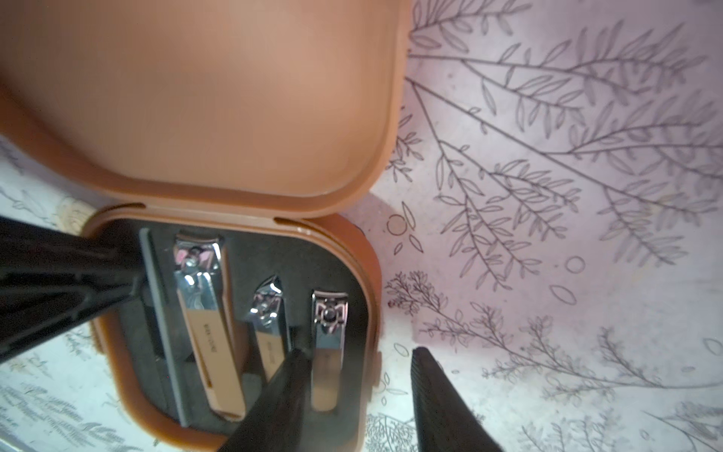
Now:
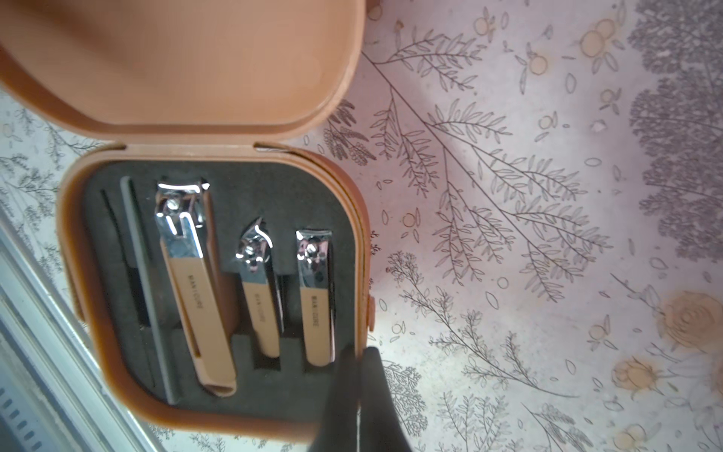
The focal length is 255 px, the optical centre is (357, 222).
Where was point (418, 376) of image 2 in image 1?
[481, 418]
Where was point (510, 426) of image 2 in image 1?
[629, 441]
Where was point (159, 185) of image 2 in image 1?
moved
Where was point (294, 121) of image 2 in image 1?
moved
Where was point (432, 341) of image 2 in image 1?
[486, 373]
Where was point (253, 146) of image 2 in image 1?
moved
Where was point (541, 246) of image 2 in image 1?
[631, 186]
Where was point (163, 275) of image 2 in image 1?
moved
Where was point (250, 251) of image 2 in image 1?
moved
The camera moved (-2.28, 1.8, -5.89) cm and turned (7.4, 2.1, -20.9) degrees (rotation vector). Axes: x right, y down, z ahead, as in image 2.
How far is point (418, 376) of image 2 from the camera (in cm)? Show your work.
Same point in image 1: (481, 418)
Lens distortion: small, but non-square pixels can throw off triangulation
Estimated depth ≈ 16.2 cm
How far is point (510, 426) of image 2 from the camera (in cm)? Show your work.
Same point in image 1: (629, 441)
Lens distortion: small, but non-square pixels can throw off triangulation
Estimated depth ≈ 15.7 cm
